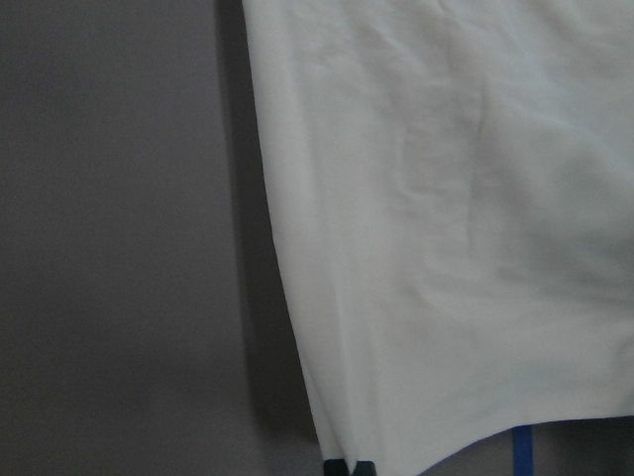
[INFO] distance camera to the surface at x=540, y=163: 0.203m
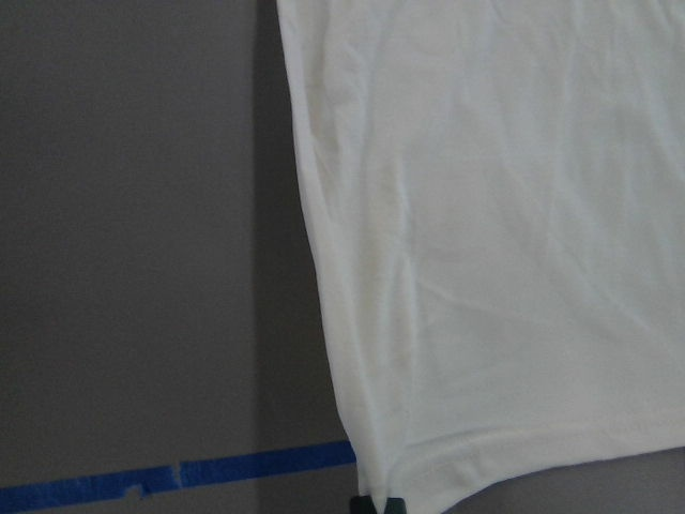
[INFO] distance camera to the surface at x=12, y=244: 0.189m
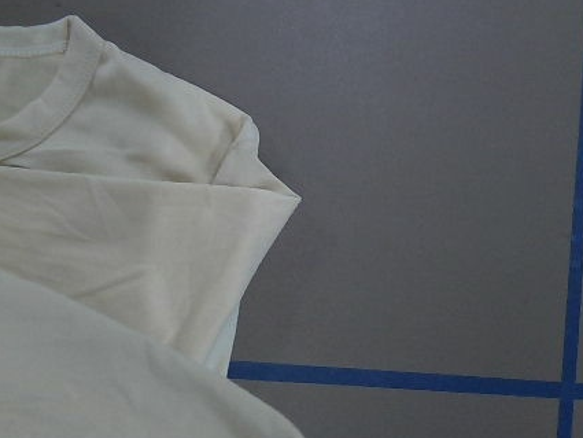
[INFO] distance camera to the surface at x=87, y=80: 0.345m
